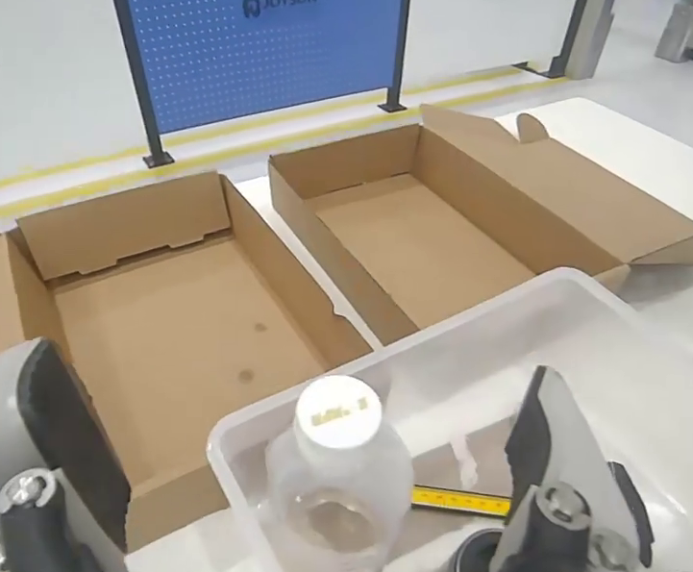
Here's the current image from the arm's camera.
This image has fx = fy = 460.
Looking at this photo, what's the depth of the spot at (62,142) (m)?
2.13

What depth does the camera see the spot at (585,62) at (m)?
3.49

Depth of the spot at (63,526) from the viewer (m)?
0.07

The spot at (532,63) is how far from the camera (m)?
3.64

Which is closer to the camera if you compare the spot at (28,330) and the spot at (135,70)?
spot at (28,330)

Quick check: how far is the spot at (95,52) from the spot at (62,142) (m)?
0.44

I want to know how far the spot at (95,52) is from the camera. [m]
2.01

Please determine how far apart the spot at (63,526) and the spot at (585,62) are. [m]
4.14

